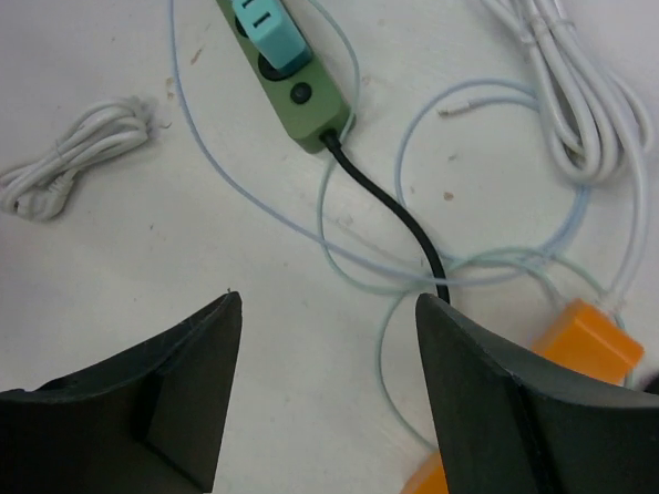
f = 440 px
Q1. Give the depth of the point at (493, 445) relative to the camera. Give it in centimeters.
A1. Along the camera's viewing axis, the point at (493, 445) is 7.7 centimeters out.

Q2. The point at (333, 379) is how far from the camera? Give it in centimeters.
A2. The distance between the lens and the point at (333, 379) is 30.3 centimeters.

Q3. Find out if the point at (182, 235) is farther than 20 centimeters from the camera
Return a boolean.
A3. True

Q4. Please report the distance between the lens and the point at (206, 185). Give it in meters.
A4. From the viewpoint of this photo, the point at (206, 185) is 0.361 meters away.

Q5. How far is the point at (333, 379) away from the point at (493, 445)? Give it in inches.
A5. Measured point to point, the point at (333, 379) and the point at (493, 445) are 9.2 inches apart.

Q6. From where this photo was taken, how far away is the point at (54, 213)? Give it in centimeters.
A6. The range from the camera to the point at (54, 213) is 40.8 centimeters.

